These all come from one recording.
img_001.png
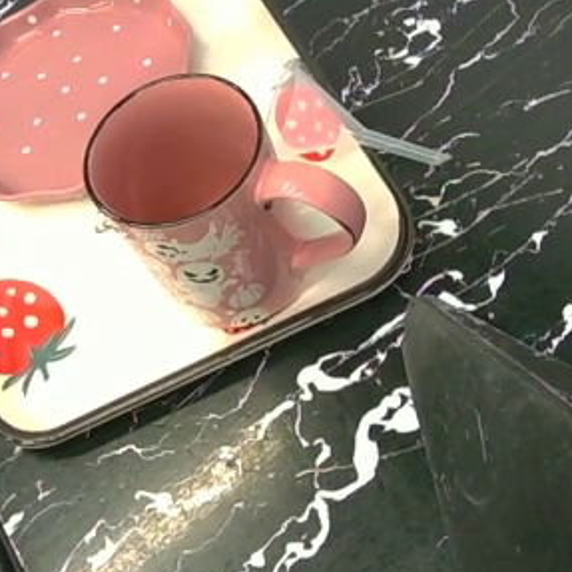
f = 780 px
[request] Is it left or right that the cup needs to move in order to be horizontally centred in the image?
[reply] right
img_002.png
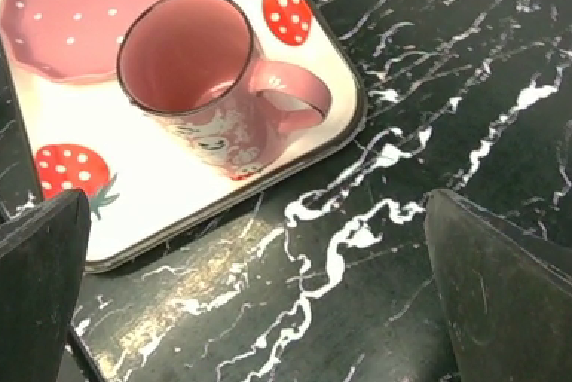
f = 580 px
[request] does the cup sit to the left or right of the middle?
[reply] left
